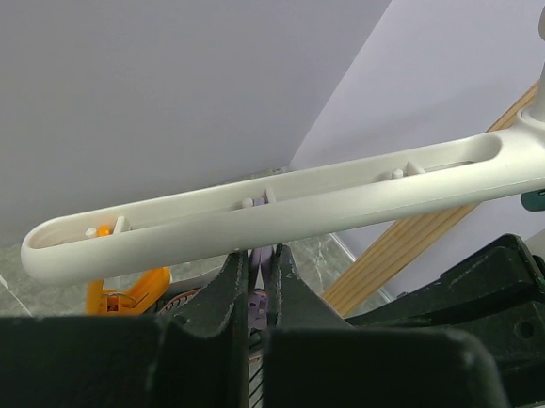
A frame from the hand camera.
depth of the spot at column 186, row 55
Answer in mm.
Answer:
468mm
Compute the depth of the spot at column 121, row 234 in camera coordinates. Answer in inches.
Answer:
4.7in
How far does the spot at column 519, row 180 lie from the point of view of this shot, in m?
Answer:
0.122m
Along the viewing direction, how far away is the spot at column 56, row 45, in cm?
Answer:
36.1cm
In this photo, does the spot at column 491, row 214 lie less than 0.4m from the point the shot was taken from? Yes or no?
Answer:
No
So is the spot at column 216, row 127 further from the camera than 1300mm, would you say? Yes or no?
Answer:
No
